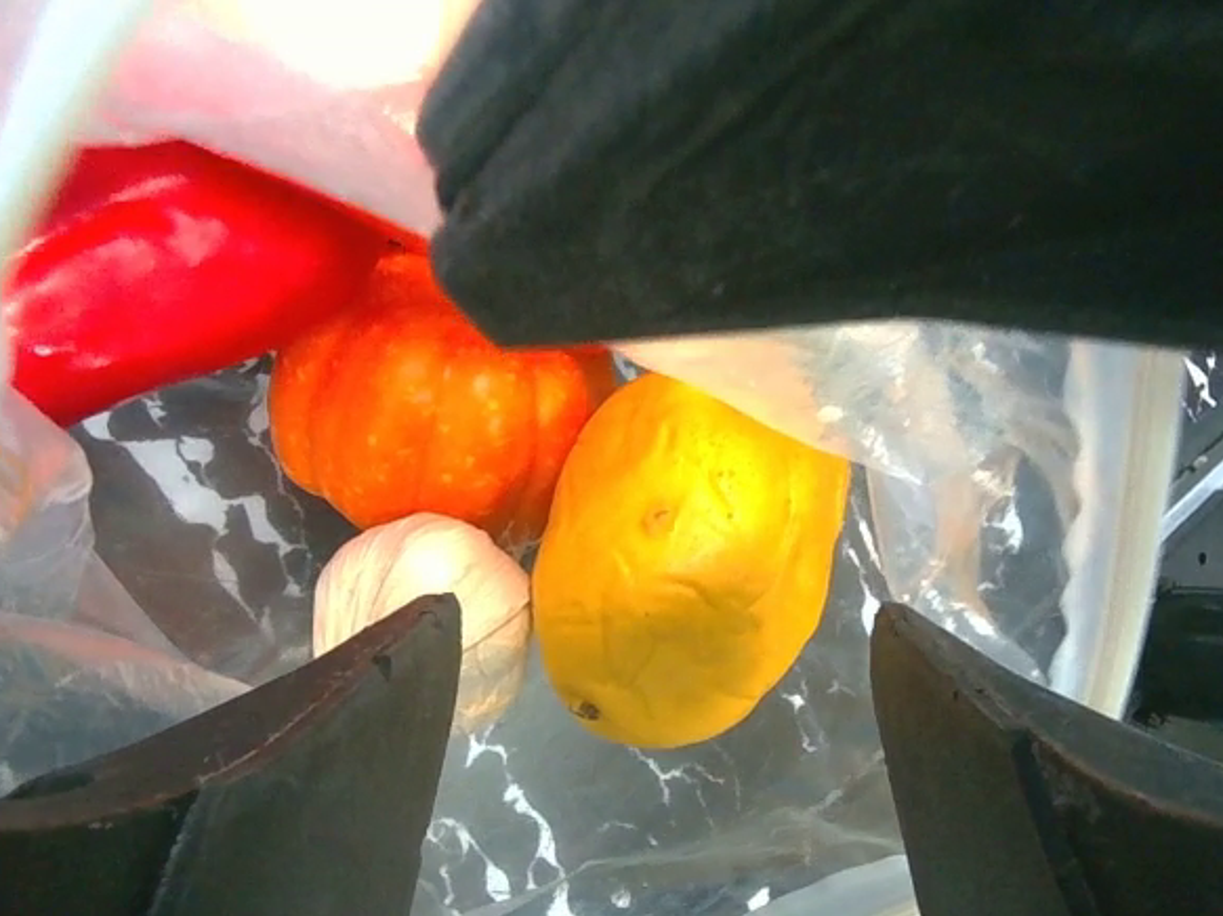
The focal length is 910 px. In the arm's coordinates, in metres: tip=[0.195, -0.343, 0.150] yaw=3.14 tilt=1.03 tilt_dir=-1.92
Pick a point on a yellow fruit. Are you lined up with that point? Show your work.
Yellow fruit: at (681, 572)
Spot straight below the gripper: (597, 614)
Error right in the picture: about 0.012 m
Error up in the picture: about 0.008 m
Picture right, in the arm's axes = (cos(yaw), sin(yaw)) = (cos(3.14), sin(3.14)) = (-1.000, 0.002)
Picture up, in the arm's axes = (-sin(yaw), cos(yaw)) = (-0.002, -1.000)
Move = error right * picture right + error up * picture up = 0.012 * (-1.000, 0.002) + 0.008 * (-0.002, -1.000) = (-0.012, -0.008) m
Goal = tip + move = (0.195, -0.343) + (-0.012, -0.008) = (0.183, -0.351) m
Length of the move = sqrt((-0.012)^2 + (-0.008)^2) = 0.014 m
Lined up (within 0.02 m)? 0.014 < 0.02, so yes
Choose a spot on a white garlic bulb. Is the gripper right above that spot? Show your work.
White garlic bulb: at (421, 555)
Spot straight below the gripper: (597, 614)
Error right in the picture: about -0.026 m
Error up in the picture: about 0.011 m
Picture right, in the arm's axes = (cos(yaw), sin(yaw)) = (cos(3.14), sin(3.14)) = (-1.000, 0.002)
Picture up, in the arm's axes = (-sin(yaw), cos(yaw)) = (-0.002, -1.000)
Move = error right * picture right + error up * picture up = -0.026 * (-1.000, 0.002) + 0.011 * (-0.002, -1.000) = (0.026, -0.011) m
Goal = tip + move = (0.195, -0.343) + (0.026, -0.011) = (0.221, -0.354) m
Length of the move = sqrt(0.026^2 + (-0.011)^2) = 0.028 m
Lined up (within 0.02 m)? 0.028 >= 0.02, so no
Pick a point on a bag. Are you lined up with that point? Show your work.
Bag: at (675, 877)
Spot straight below the gripper: (597, 614)
Error right in the picture: about 0.080 m
Error up in the picture: about -0.095 m
Picture right, in the arm's axes = (cos(yaw), sin(yaw)) = (cos(3.14), sin(3.14)) = (-1.000, 0.002)
Picture up, in the arm's axes = (-sin(yaw), cos(yaw)) = (-0.002, -1.000)
Move = error right * picture right + error up * picture up = 0.080 * (-1.000, 0.002) + (-0.095) * (-0.002, -1.000) = (-0.080, 0.095) m
Goal = tip + move = (0.195, -0.343) + (-0.080, 0.095) = (0.115, -0.248) m
Length of the move = sqrt((-0.080)^2 + 0.095^2) = 0.124 m
Lined up (within 0.02 m)? 0.124 >= 0.02, so no
